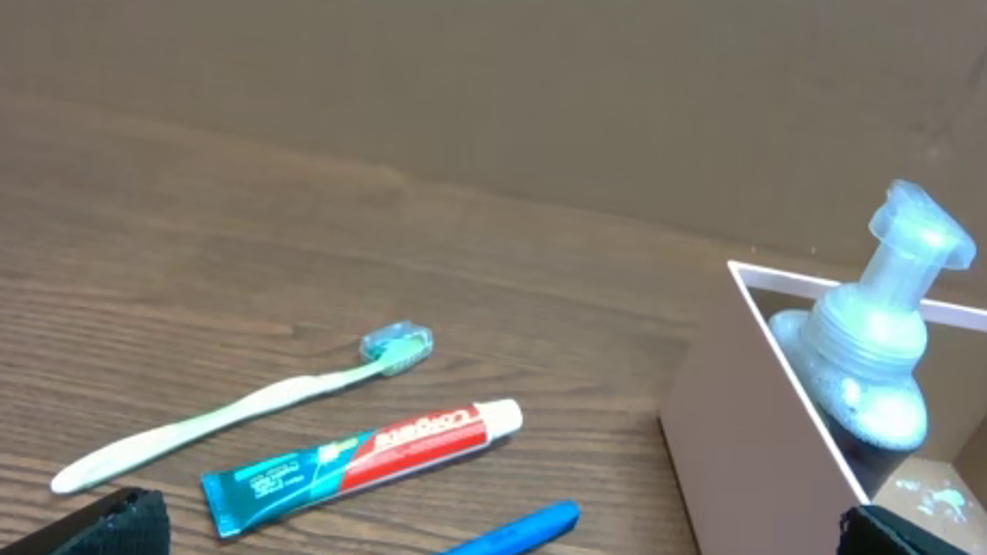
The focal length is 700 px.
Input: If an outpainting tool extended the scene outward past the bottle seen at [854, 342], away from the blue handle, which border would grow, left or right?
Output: Right.
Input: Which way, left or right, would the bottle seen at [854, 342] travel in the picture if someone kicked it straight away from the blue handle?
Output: Right.
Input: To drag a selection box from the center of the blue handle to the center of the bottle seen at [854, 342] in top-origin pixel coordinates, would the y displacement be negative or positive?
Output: Negative.
